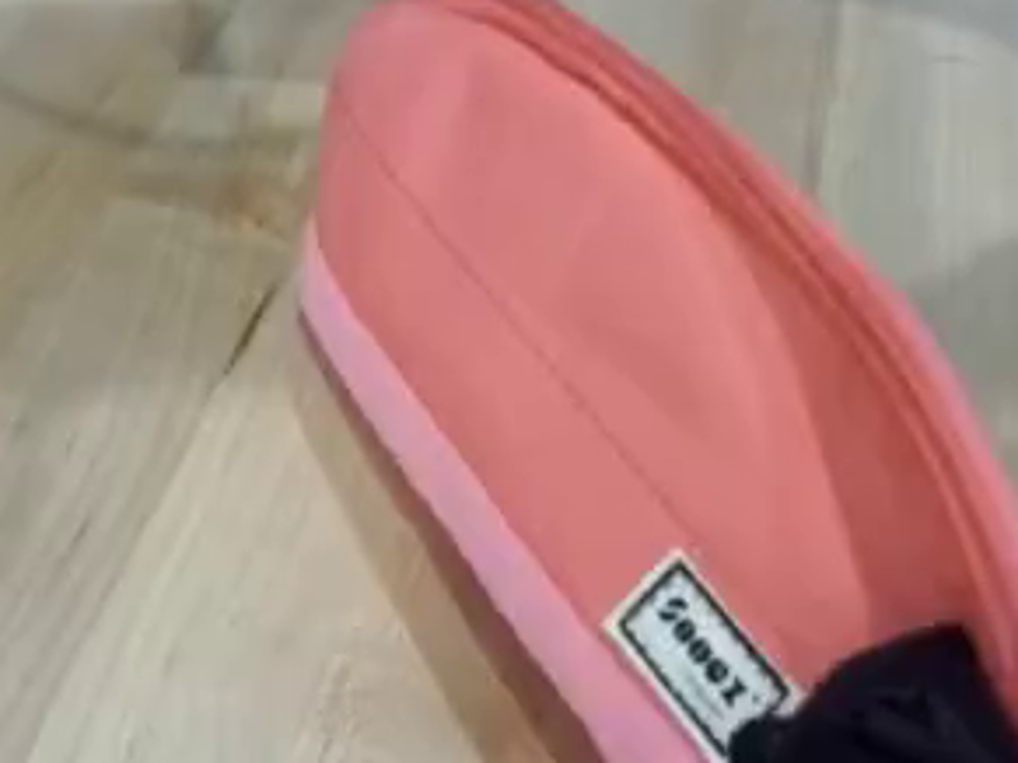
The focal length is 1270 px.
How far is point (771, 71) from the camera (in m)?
0.43
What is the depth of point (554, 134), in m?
0.22
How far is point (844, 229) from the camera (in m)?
0.39
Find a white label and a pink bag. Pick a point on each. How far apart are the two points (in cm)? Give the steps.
White label: pixel (715, 680), depth ≈ 20.3 cm
Pink bag: pixel (659, 397), depth ≈ 20.9 cm
Difference across the image ≈ 4.7 cm
Depth difference = 20.9 - 20.3 = 0.6 cm
Straight-line distance = sqrt(difference across the image^2 + depth difference^2) = sqrt(4.7^2 + 0.6^2) = 4.7 cm
